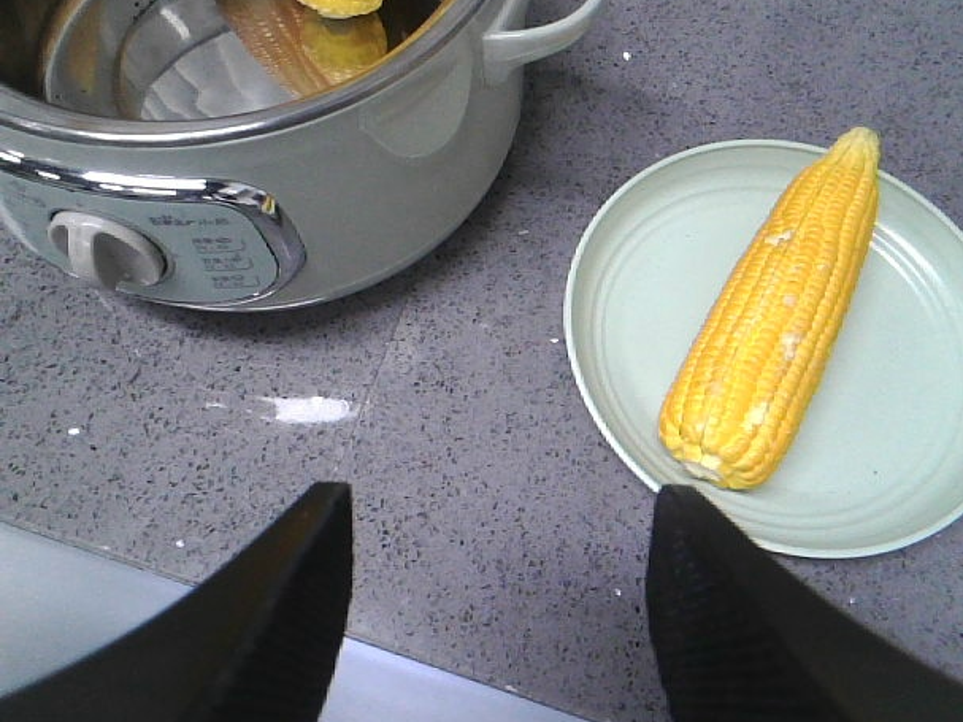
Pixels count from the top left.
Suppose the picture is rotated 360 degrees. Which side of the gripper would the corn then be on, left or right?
right
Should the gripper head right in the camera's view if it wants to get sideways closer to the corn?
yes
